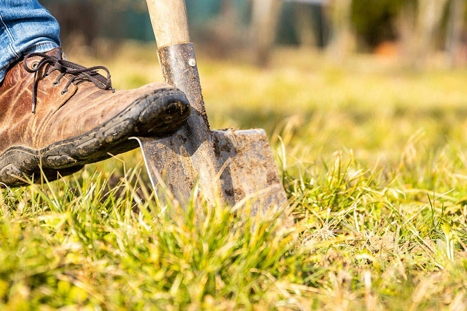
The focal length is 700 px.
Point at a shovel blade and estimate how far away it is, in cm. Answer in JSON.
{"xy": [231, 175], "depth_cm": 95.9}
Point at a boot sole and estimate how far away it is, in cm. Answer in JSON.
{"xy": [92, 142], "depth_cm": 85.0}
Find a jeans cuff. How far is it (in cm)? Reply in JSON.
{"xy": [9, 64], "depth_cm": 98.1}
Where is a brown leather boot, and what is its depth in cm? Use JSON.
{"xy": [70, 118], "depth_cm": 89.2}
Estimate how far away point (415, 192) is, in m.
1.10
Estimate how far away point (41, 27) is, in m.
0.99
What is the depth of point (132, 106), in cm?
83.4
